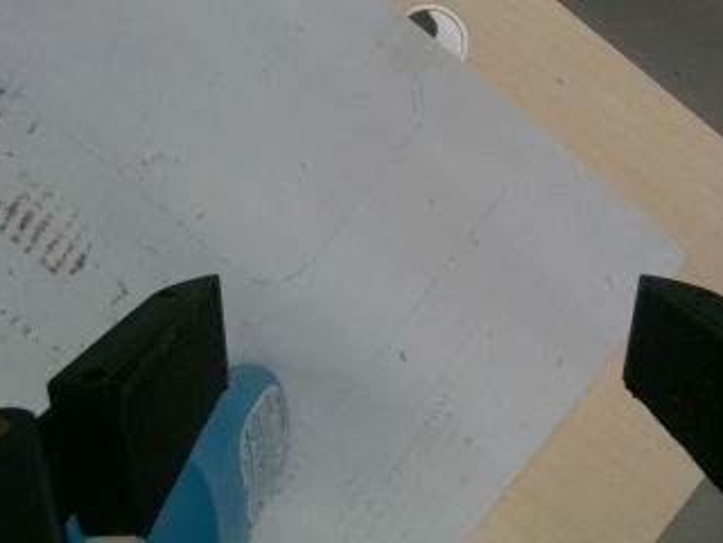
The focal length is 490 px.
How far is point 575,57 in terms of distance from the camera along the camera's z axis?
349 mm

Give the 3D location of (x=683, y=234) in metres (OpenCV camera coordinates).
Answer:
(0.233, -0.027, 0.345)

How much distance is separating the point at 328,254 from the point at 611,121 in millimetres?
226

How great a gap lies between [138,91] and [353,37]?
0.485ft

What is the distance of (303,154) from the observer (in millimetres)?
329

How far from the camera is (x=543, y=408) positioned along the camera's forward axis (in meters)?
0.32

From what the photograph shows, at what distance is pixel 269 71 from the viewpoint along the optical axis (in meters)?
0.33

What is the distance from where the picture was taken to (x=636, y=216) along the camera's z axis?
1.076ft

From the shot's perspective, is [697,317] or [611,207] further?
[611,207]

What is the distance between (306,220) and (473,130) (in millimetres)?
128

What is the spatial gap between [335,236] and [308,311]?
0.172ft

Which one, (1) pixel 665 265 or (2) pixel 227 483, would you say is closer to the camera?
(2) pixel 227 483

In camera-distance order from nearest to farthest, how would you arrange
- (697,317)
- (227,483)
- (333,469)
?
(697,317), (227,483), (333,469)

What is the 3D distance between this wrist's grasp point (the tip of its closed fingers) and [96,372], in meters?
0.07

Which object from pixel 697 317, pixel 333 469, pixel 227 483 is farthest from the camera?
pixel 333 469

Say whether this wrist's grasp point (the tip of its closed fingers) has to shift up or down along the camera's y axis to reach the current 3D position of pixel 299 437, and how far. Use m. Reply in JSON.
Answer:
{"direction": "down", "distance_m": 0.103}

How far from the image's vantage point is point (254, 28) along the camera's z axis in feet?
1.09

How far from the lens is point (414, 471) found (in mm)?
324

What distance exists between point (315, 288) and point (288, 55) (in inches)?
6.19

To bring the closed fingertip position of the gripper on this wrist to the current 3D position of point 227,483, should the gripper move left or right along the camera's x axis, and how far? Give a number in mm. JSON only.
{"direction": "left", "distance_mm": 64}

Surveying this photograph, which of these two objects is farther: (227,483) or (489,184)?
(489,184)

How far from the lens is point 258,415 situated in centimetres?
25.2

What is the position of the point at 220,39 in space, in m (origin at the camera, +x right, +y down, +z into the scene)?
(-0.094, -0.155, 0.331)

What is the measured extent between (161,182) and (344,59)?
0.481 ft

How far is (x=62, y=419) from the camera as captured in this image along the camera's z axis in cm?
6.3

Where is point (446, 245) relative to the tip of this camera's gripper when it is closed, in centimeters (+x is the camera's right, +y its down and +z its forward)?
(4.4, -2.4, 21.5)

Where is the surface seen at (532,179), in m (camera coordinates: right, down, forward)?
(0.116, -0.062, 0.328)
